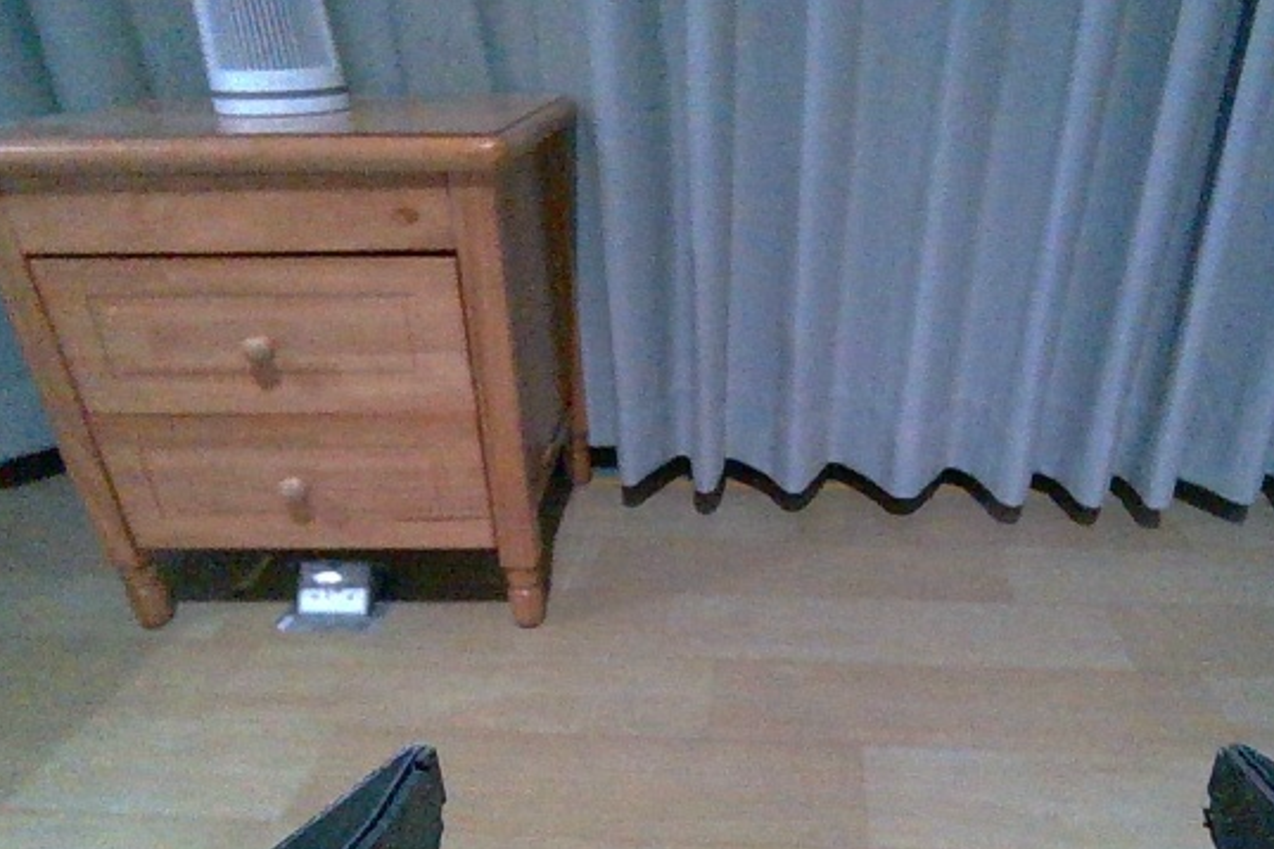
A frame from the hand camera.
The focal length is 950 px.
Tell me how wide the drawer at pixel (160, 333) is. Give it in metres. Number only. 0.143
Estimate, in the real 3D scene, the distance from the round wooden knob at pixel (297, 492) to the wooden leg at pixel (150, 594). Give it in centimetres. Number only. 23.3
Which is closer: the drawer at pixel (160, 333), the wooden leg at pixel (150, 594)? drawer
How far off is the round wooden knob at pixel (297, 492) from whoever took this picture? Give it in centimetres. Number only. 92.9
